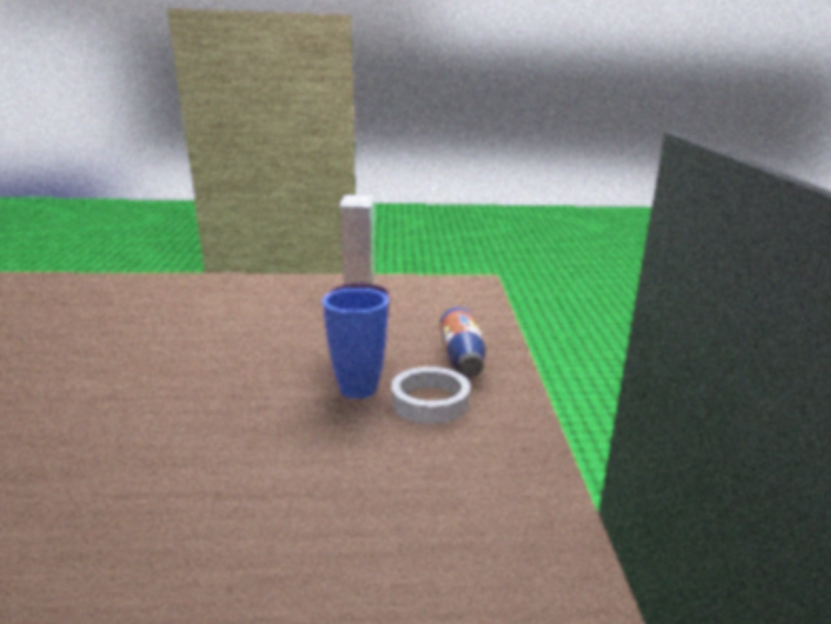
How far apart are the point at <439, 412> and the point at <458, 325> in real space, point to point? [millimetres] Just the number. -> 171
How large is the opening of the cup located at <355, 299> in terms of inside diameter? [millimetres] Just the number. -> 67
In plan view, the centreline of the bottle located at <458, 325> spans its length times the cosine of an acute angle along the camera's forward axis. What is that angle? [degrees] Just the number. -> 5
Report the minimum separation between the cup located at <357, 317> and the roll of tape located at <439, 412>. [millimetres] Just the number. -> 19
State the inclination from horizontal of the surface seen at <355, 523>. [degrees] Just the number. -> 0
